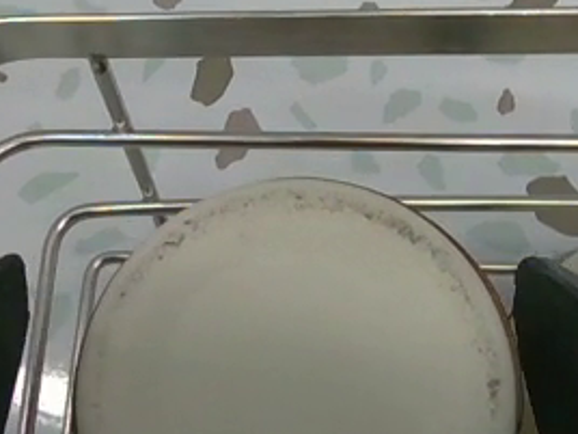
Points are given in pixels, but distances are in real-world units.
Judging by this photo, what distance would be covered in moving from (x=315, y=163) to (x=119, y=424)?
0.145 meters

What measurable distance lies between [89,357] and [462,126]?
16.0 cm

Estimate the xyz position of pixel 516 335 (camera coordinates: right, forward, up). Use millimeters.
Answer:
(39, 146, -20)

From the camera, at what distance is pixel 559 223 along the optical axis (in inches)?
9.56

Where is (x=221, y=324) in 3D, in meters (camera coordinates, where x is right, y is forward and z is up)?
(-0.010, 0.125, -0.016)

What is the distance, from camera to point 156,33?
14.9 centimetres

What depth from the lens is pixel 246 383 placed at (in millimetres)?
122

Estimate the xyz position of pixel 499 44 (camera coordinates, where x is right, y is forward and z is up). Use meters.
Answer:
(0.037, 0.148, 0.030)

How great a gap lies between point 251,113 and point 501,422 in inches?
6.32

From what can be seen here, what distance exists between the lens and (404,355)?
0.122 meters

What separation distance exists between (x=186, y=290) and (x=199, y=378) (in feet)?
0.044

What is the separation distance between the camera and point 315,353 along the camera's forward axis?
0.402 ft

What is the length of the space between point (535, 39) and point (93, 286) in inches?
5.86

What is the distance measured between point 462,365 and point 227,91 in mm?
162

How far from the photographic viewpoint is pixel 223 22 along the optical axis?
146 mm

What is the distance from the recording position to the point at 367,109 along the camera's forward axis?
261 mm

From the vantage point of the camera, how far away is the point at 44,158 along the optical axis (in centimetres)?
26.3

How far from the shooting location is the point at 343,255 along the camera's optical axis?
12.7 cm
